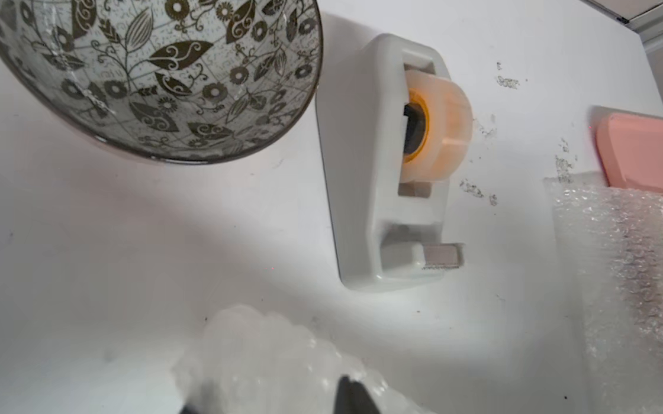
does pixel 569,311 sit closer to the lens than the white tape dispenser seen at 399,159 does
Nope.

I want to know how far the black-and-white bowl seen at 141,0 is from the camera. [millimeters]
159 mm.

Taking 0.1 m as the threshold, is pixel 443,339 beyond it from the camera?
Yep.

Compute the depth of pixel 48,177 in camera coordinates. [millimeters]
136 mm.

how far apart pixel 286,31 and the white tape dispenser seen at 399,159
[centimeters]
7.6 cm.

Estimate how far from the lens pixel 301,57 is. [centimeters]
15.6 cm.

